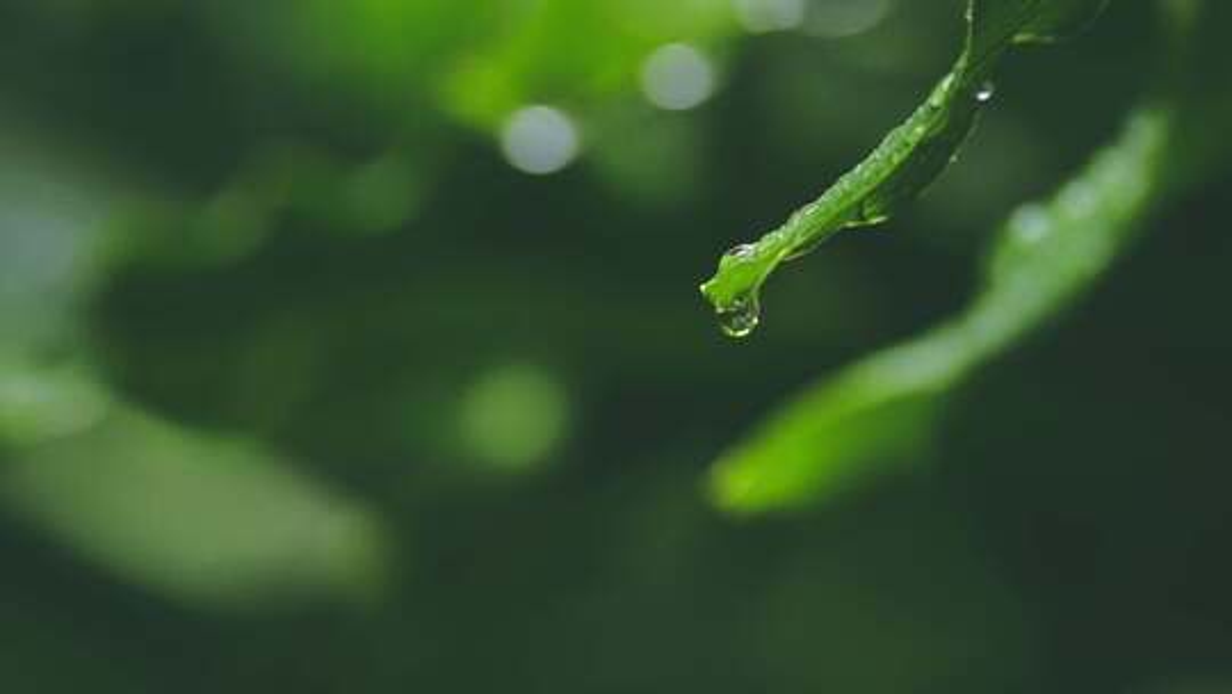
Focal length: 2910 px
i need the depth for the blurred leaf shape at pixel 954,348
Reply in plain English.

From where the picture was taken, the blurred leaf shape at pixel 954,348 is about 22.1 centimetres away.

